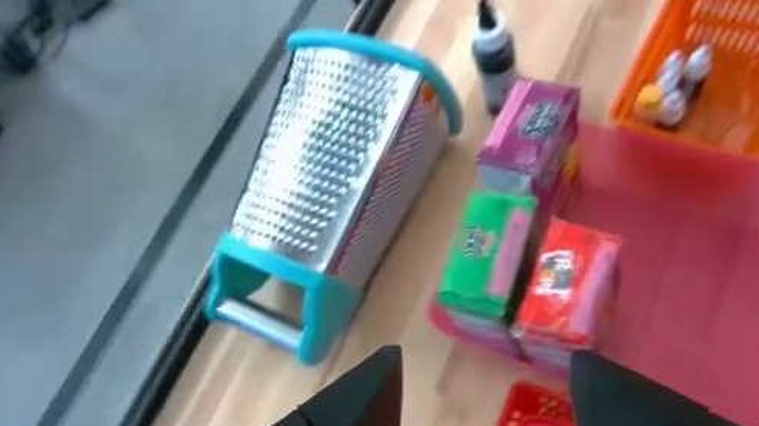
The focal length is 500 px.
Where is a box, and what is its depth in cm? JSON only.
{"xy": [490, 262], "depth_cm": 28.0}
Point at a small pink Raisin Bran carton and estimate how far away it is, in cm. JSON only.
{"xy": [527, 153], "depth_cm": 30.0}
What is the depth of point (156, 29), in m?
2.150
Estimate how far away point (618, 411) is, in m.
0.083
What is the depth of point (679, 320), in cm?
36.5
